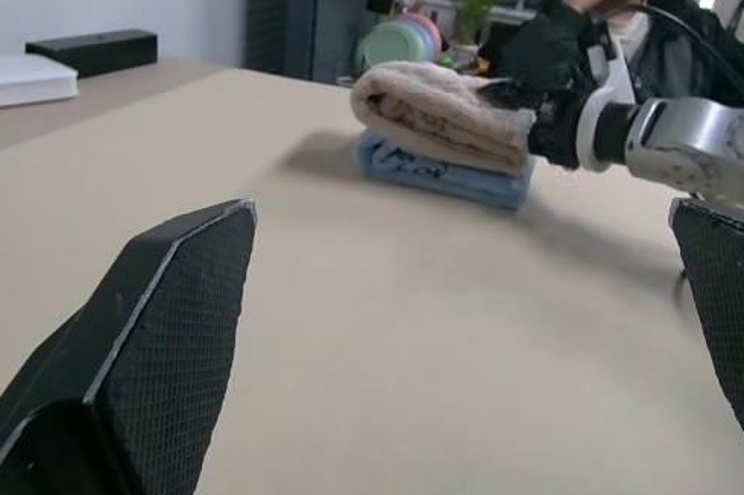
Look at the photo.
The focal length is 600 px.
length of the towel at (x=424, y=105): 14.2 centimetres
